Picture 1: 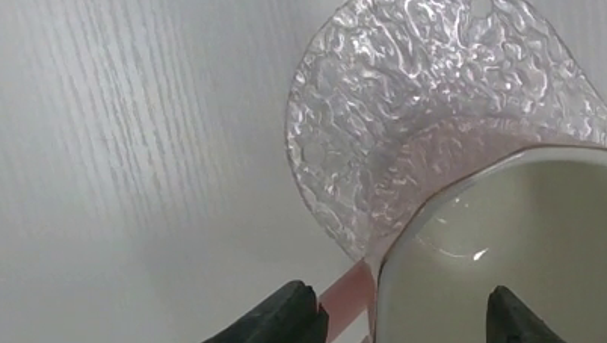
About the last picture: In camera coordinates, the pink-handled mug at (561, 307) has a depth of 18.6 cm.
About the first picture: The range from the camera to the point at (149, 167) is 26.0 cm.
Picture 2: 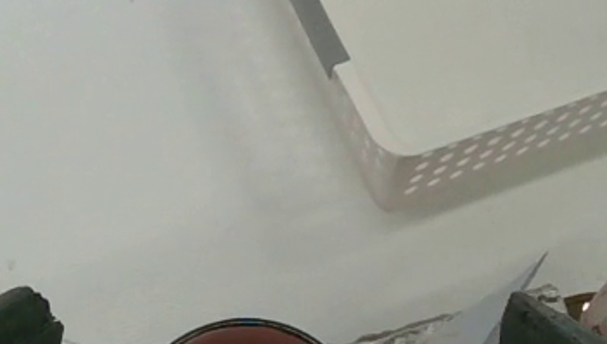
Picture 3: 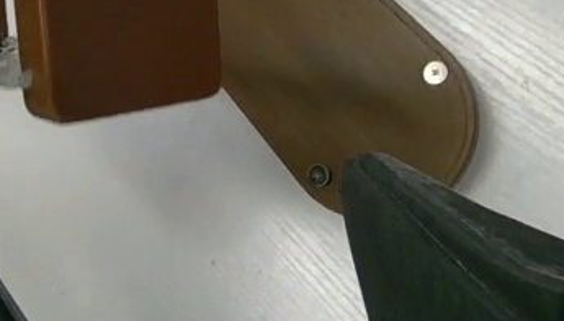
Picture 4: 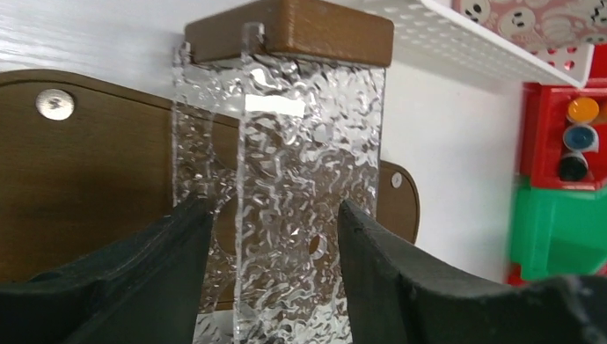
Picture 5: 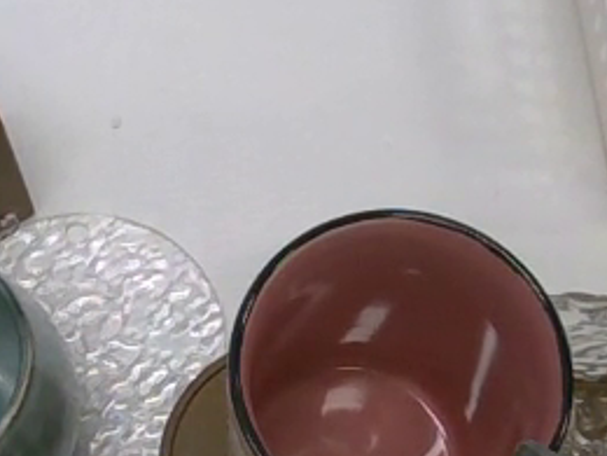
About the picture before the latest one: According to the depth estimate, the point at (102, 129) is 14.9 cm from the camera.
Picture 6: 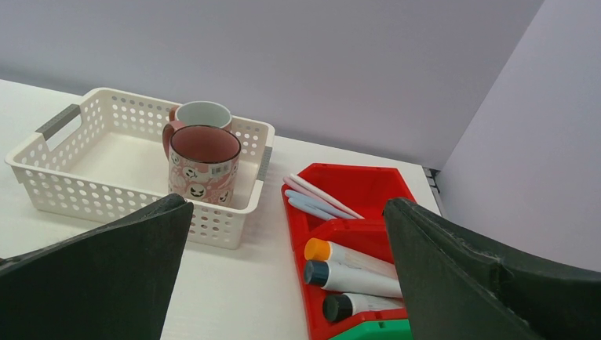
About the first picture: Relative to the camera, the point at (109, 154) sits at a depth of 26.0 cm.
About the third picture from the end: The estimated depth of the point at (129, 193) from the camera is 16.0 cm.
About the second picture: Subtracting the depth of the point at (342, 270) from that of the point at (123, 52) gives 6.9 cm.
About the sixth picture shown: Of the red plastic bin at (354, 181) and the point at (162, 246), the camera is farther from the red plastic bin at (354, 181).
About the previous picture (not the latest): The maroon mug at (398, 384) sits 35.5 cm from the camera.
